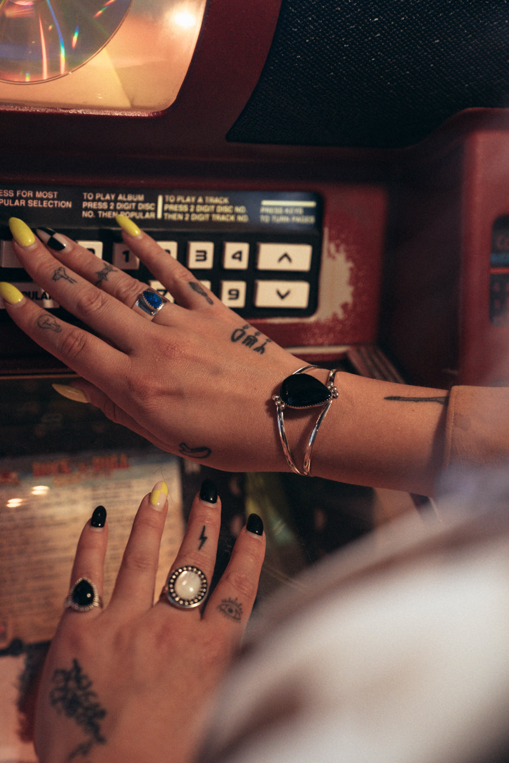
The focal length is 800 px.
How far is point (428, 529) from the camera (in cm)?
44.7
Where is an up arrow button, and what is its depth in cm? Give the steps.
Pixel: (284, 256)
Edges: (257, 256), (310, 257)
Size in pixels = √((310 - 257)² + (257 - 256)²) = 53 px
Physical size ≈ 3.2 cm
Depth = focal length · physical size / size in pixels = 800 · 3.2 / 53 = 48.3 cm
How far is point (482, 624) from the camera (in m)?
0.398
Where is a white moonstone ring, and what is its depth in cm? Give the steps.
Pixel: (185, 588)
Edges: (166, 601), (203, 573)
Size in pixels = √((203 - 166)² + (601 - 573)²) = 46 px
Physical size ≈ 2.2 cm
Depth = focal length · physical size / size in pixels = 800 · 2.2 / 46 = 38.3 cm
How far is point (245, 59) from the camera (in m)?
0.393
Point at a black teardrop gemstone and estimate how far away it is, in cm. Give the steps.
Pixel: (303, 391)
Edges: (279, 389), (330, 394)
Size in pixels = √((330 - 279)² + (394 - 389)²) = 51 px
Physical size ≈ 2.6 cm
Depth = focal length · physical size / size in pixels = 800 · 2.6 / 51 = 40.8 cm
